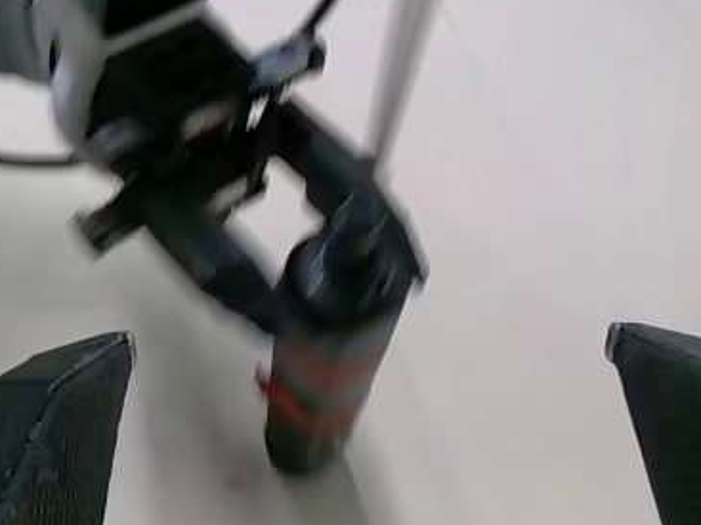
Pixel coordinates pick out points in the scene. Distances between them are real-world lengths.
direct distance pixel (6,29)–pixel (73,459):
23.7 cm.
camera-to-pixel (260,157) distance:
25.0 cm.
camera-nearest of pixel (37,522) and pixel (224,144):
Pixel (37,522).
